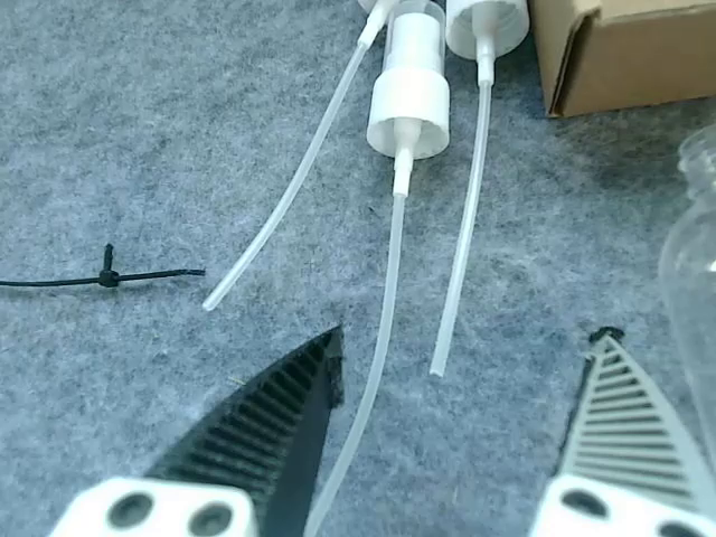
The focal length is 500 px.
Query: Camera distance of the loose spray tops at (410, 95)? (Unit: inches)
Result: Close to 5.3 in.
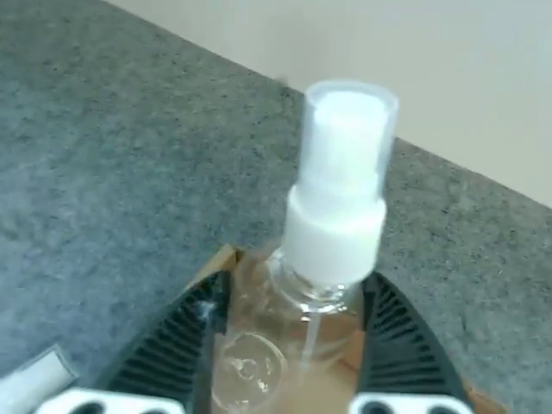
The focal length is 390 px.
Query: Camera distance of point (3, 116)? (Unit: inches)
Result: Close to 10.1 in.
